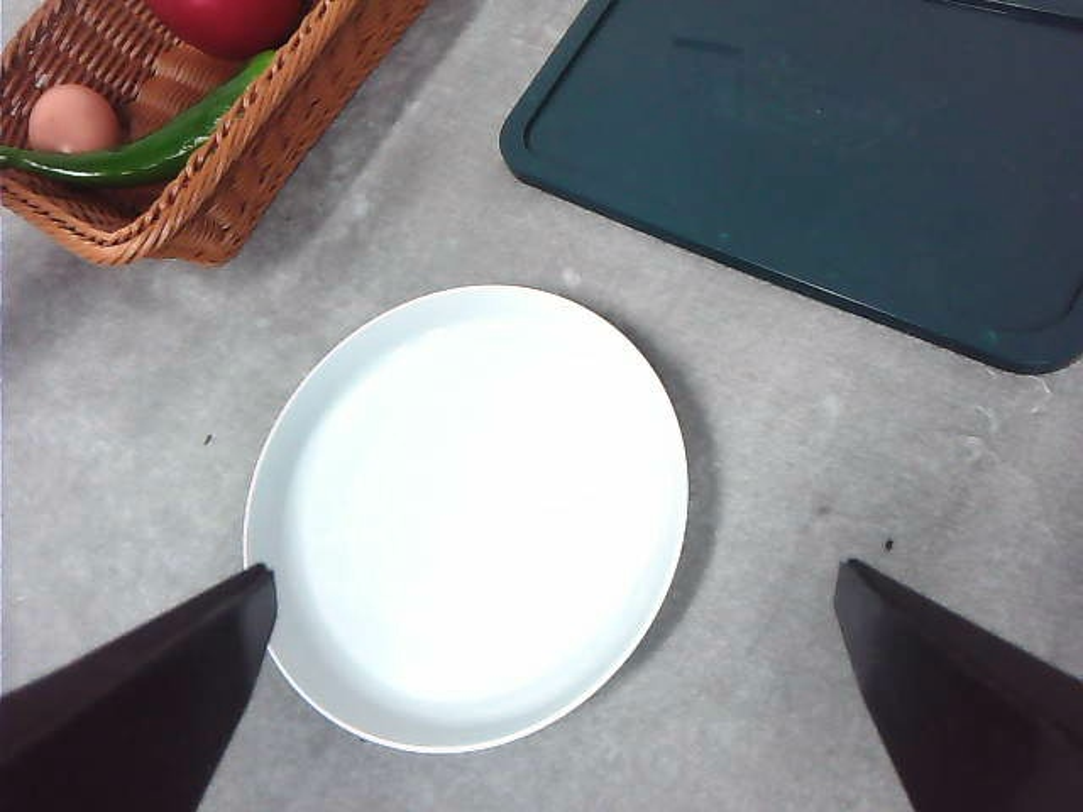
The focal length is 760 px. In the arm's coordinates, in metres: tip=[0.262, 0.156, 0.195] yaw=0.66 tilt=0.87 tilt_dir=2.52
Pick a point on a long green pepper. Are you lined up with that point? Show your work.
Long green pepper: at (144, 153)
Going straight down, the gripper lands at: (706, 690)
Gap right in the image ~ -0.263 m
Gap up in the image ~ 0.262 m
Image right, in the arm's axes = (cos(yaw), sin(yaw)) = (cos(0.66), sin(0.66)) = (0.790, 0.613)
Image up, in the arm's axes = (-sin(yaw), cos(yaw)) = (-0.613, 0.790)
Move = gap right * image right + gap up * image up = -0.263 * (0.790, 0.613) + 0.262 * (-0.613, 0.790) = (-0.368, 0.046) m
Target = tip + move = (0.262, 0.156) + (-0.368, 0.046) = (-0.106, 0.202) m
Length of the move = sqrt((-0.368)**2 + 0.046**2) = 0.371 m
Lined up (within 0.02 m)? 0.371 >= 0.02, so no
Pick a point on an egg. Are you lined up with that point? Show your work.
Egg: at (73, 119)
Going straight down, the gripper lands at: (706, 690)
Gap right in the image ~ -0.310 m
Gap up in the image ~ 0.291 m
Image right, in the arm's axes = (cos(yaw), sin(yaw)) = (cos(0.66), sin(0.66)) = (0.790, 0.613)
Image up, in the arm's axes = (-sin(yaw), cos(yaw)) = (-0.613, 0.790)
Move = gap right * image right + gap up * image up = -0.310 * (0.790, 0.613) + 0.291 * (-0.613, 0.790) = (-0.423, 0.040) m
Target = tip + move = (0.262, 0.156) + (-0.423, 0.040) = (-0.161, 0.196) m
Length of the move = sqrt((-0.423)**2 + 0.040**2) = 0.425 m
Lined up (within 0.02 m)? 0.425 >= 0.02, so no
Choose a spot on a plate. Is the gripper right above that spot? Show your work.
Plate: at (466, 516)
Going straight down, the gripper lands at: (706, 690)
Gap right in the image ~ -0.091 m
Gap up in the image ~ 0.067 m
Image right, in the arm's axes = (cos(yaw), sin(yaw)) = (cos(0.66), sin(0.66)) = (0.790, 0.613)
Image up, in the arm's axes = (-sin(yaw), cos(yaw)) = (-0.613, 0.790)
Move = gap right * image right + gap up * image up = -0.091 * (0.790, 0.613) + 0.067 * (-0.613, 0.790) = (-0.113, -0.003) m
Target = tip + move = (0.262, 0.156) + (-0.113, -0.003) = (0.149, 0.153) m
Length of the move = sqrt((-0.113)**2 + (-0.003)**2) = 0.113 m
Lined up (within 0.02 m)? 0.113 >= 0.02, so no
